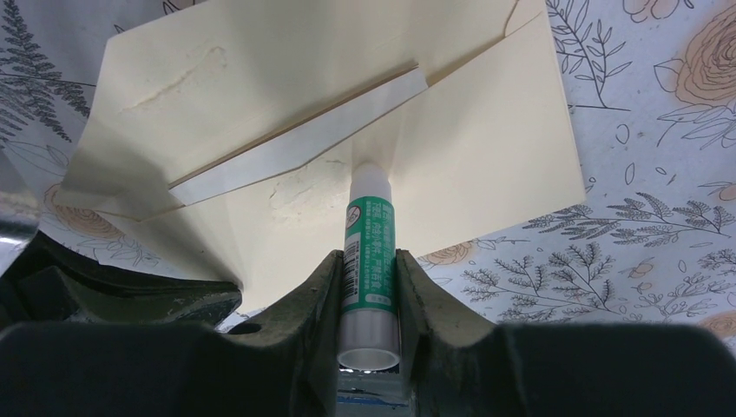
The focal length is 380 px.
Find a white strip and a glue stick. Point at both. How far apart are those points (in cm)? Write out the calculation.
White strip: pixel (277, 156), depth ≈ 16.7 cm
Glue stick: pixel (369, 321), depth ≈ 11.3 cm
Offset across the image ≈ 7.1 cm
Depth offset = 16.7 - 11.3 = 5.4 cm
Total distance = sqrt(offset across the image^2 + depth offset^2) = sqrt(7.1^2 + 5.4^2) = 8.9 cm
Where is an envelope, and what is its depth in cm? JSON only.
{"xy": [471, 147], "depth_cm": 16.3}
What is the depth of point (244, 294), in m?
0.239
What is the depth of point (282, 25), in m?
0.129
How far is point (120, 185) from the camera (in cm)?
17.9
